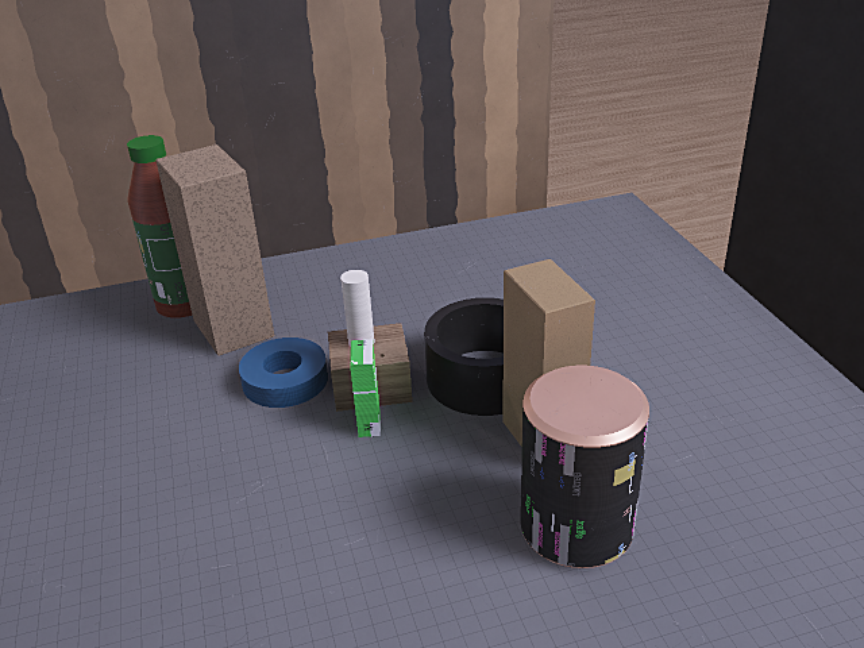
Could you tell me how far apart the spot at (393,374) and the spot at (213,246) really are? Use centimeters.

18.1

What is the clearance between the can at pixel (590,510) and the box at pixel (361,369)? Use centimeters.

12.9

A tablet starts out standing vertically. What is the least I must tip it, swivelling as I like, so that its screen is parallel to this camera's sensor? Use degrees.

34

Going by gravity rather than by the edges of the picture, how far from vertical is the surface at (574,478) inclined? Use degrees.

0

